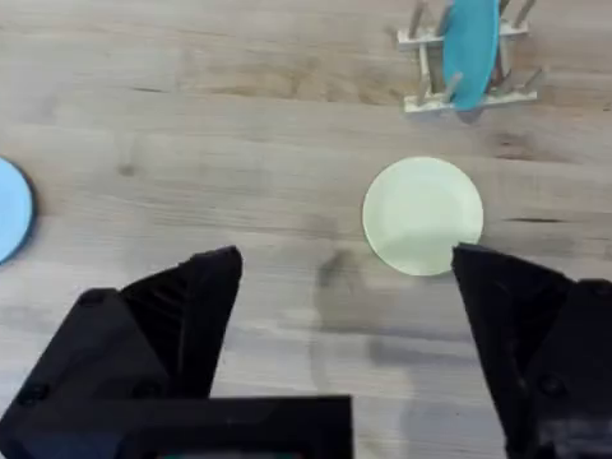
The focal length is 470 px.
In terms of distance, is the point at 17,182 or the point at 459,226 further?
the point at 17,182

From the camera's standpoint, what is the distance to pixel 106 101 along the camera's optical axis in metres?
0.490

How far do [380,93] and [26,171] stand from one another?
0.365 metres

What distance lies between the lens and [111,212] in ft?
1.578

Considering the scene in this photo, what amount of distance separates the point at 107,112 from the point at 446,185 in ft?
1.140

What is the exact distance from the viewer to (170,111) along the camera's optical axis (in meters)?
0.482

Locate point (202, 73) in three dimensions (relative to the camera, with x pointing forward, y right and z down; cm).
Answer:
(48.1, -10.5, -15.9)

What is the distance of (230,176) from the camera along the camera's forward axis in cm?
47.0

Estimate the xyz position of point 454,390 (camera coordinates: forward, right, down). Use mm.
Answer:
(432, 140, 152)

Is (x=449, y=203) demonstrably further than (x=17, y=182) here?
No

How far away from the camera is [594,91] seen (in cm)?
43.7

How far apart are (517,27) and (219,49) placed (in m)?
0.294

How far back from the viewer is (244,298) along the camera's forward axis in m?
0.460

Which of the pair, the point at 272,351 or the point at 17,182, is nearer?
the point at 272,351

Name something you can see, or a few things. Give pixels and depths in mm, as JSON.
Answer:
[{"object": "teal plate", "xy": [471, 49], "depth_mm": 381}, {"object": "yellow plate", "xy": [422, 214], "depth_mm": 439}]

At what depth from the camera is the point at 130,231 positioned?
477mm

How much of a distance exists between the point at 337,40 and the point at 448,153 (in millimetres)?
161

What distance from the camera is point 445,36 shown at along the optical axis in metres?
0.440
